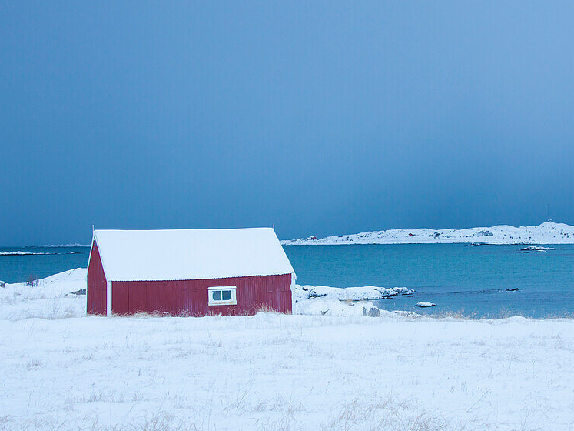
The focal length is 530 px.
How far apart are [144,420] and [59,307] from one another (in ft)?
85.2

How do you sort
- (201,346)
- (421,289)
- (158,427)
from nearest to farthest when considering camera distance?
1. (158,427)
2. (201,346)
3. (421,289)

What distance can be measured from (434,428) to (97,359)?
10.4 metres

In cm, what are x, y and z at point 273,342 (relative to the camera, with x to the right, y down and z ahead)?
(-42, 412, 1723)

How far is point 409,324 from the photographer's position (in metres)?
21.8

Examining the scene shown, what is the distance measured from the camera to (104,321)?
74.9 ft

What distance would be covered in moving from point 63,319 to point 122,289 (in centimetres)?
280

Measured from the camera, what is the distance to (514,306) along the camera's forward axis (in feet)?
137

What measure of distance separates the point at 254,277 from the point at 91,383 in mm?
15978

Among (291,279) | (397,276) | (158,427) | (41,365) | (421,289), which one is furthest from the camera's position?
(397,276)

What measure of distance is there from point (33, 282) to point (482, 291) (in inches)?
1790

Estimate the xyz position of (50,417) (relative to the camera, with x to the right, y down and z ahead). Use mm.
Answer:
(-3662, 3158, 8640)

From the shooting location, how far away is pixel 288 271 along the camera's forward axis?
28.0 meters

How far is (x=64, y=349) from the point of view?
1642 centimetres

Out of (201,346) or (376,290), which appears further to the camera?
(376,290)

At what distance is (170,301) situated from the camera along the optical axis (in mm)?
26355

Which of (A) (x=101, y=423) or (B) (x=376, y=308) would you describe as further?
(B) (x=376, y=308)

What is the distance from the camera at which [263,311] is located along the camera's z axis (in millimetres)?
27290

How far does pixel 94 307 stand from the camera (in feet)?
93.1

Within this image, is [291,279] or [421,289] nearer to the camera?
[291,279]

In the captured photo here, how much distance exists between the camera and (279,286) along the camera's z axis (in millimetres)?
27891

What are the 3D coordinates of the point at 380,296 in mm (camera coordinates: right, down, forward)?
(9292, 8056, 51870)

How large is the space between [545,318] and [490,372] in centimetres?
2420
